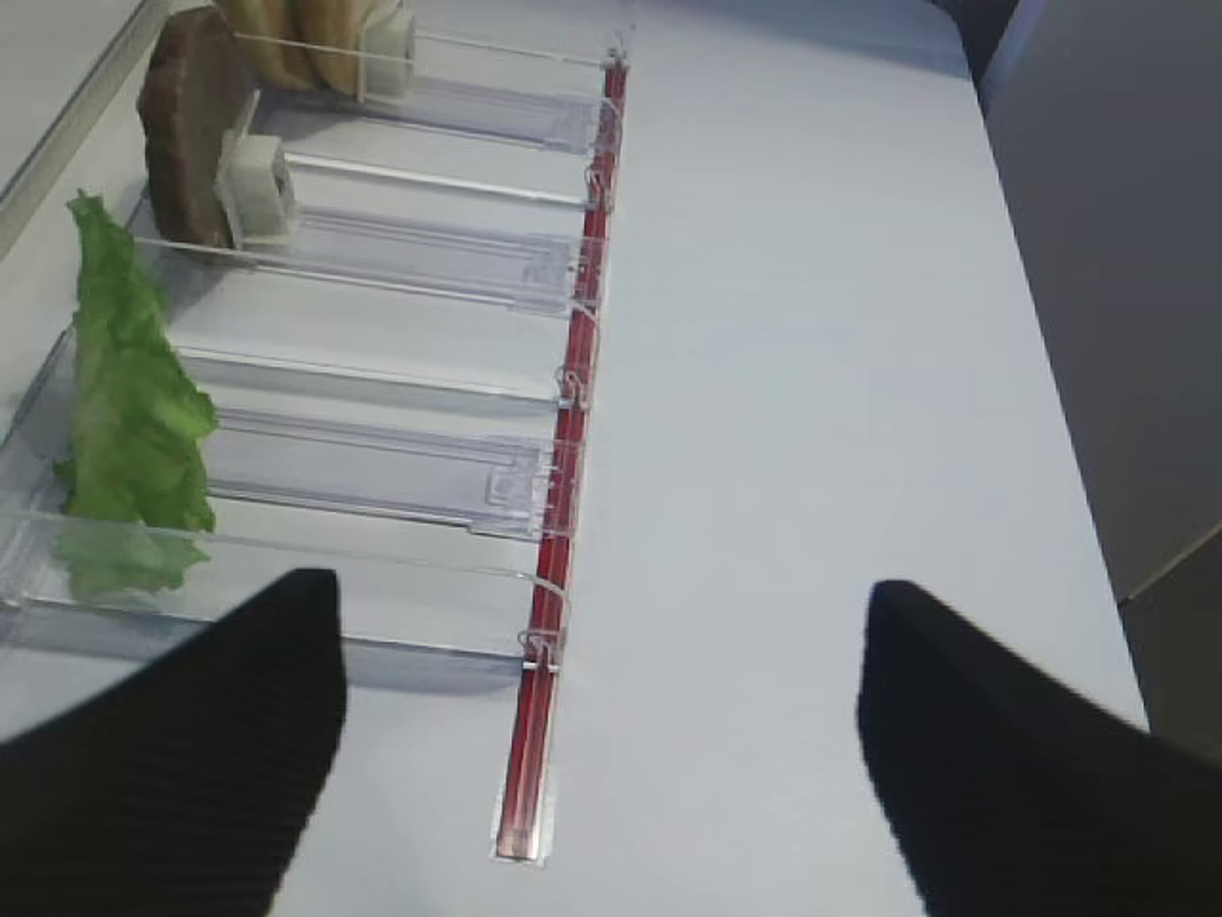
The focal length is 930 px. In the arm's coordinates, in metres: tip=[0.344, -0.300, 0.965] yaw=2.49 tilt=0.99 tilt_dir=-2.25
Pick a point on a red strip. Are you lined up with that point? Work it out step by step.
Red strip: pixel (537, 696)
Going straight down, the gripper lands at: (580, 873)
Gap right in the image ≈ -0.015 m
Gap up in the image ≈ 0.050 m
Image right, in the arm's axes = (cos(yaw), sin(yaw)) = (cos(2.49), sin(2.49)) = (-0.795, 0.606)
Image up, in the arm's axes = (-sin(yaw), cos(yaw)) = (-0.606, -0.795)
Move = gap right × image right + gap up × image up = -0.015 × (-0.795, 0.606) + 0.050 × (-0.606, -0.795) = (-0.018, -0.049) m
Goal = tip + move = (0.344, -0.300) + (-0.018, -0.049) = (0.326, -0.349) m
Distance to move = √((-0.018)² + (-0.049)²) = 0.052 m
Lined up (within 0.02 m)? 0.052 ≥ 0.02, so no
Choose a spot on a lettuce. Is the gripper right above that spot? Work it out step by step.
Lettuce: pixel (142, 419)
Going straight down, the gripper lands at: (580, 873)
Gap right in the image ≈ -0.121 m
Gap up in the image ≈ 0.098 m
Image right, in the arm's axes = (cos(yaw), sin(yaw)) = (cos(2.49), sin(2.49)) = (-0.795, 0.606)
Image up, in the arm's axes = (-sin(yaw), cos(yaw)) = (-0.606, -0.795)
Move = gap right × image right + gap up × image up = -0.121 × (-0.795, 0.606) + 0.098 × (-0.606, -0.795) = (0.037, -0.151) m
Goal = tip + move = (0.344, -0.300) + (0.037, -0.151) = (0.381, -0.451) m
Distance to move = √(0.037² + (-0.151)²) = 0.155 m
Lined up (within 0.02 m)? 0.155 ≥ 0.02, so no
